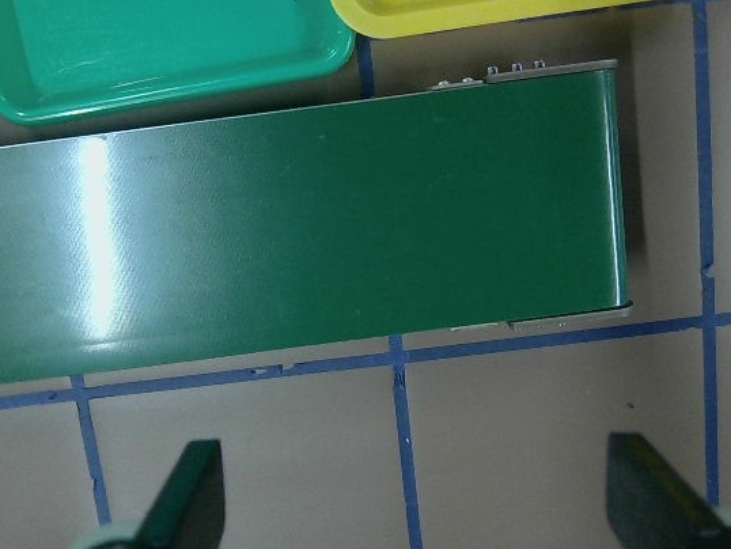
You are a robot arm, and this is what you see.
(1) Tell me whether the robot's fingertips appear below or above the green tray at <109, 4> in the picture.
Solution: below
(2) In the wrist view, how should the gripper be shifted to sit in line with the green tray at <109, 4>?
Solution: left: 7.4 inches / up: 6.9 inches
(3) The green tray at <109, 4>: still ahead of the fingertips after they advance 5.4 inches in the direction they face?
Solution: yes
